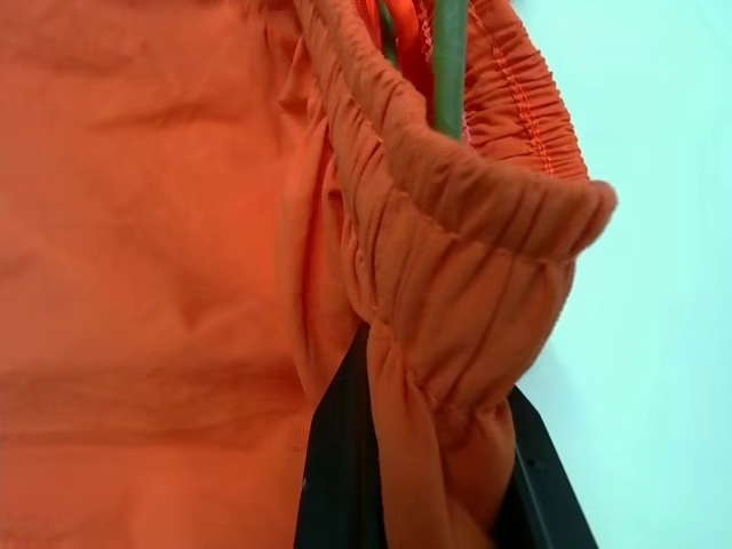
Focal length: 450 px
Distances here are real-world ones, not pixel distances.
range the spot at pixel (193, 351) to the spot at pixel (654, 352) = 18.6 centimetres
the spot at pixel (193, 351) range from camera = 10.7 centimetres
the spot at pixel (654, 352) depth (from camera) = 19.0 centimetres
